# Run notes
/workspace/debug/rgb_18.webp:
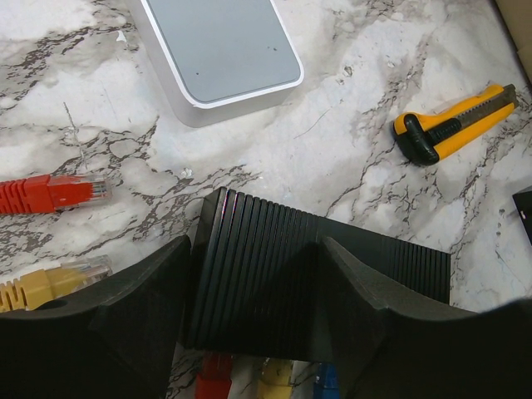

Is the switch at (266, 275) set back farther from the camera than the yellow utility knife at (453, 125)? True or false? false
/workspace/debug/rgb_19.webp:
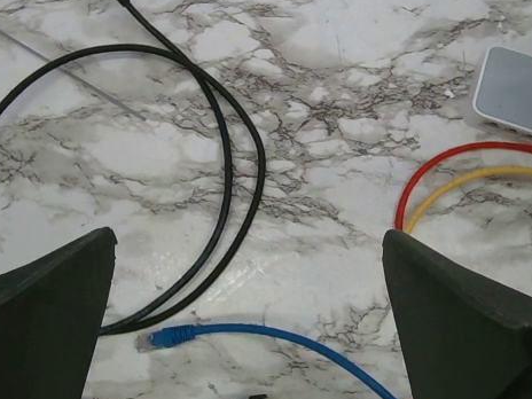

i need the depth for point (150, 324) roughly 33.6 centimeters
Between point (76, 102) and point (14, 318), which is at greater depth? point (76, 102)
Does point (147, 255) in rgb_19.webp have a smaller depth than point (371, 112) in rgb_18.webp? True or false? false
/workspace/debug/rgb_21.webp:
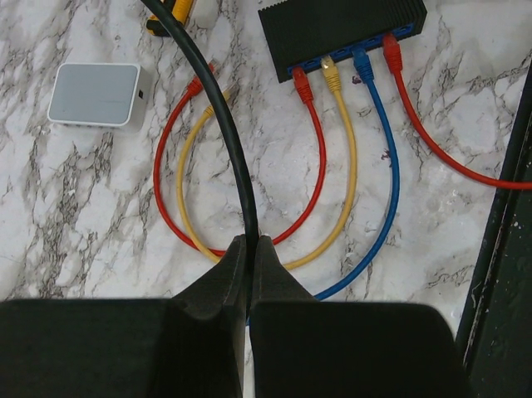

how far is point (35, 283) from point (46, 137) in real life roughly 16.6 centimeters
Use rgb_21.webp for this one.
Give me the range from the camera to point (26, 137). roughly 37.9 centimeters
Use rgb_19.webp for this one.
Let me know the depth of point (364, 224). roughly 35.5 centimeters
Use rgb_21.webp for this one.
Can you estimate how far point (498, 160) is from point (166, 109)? roughly 31.9 centimeters
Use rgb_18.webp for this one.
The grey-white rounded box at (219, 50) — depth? roughly 15.6 centimeters
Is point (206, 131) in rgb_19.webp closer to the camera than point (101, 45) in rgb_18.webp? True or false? false
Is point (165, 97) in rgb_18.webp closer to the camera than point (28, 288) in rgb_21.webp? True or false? true
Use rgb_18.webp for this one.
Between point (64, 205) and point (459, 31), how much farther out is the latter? roughly 15.4 centimeters
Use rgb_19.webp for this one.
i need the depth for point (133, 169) roughly 37.0 centimeters
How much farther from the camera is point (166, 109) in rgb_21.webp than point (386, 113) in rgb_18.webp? 12.2 centimeters
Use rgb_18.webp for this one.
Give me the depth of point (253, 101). roughly 16.4 centimeters
